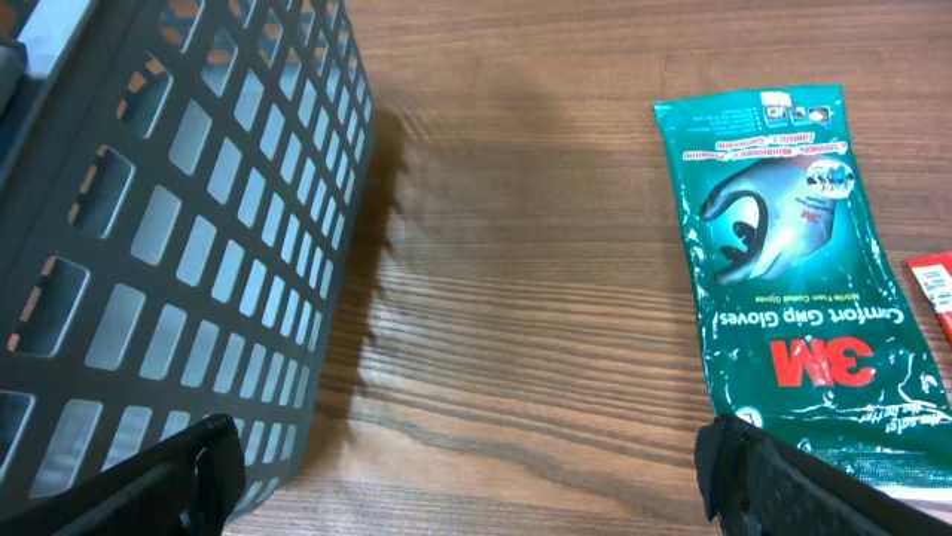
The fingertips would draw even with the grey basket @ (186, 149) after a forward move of 109 mm.
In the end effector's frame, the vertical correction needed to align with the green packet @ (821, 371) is 118 mm down.
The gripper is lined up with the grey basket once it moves 108 mm to the left and 34 mm up.
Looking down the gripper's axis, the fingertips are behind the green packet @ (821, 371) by 172 mm.
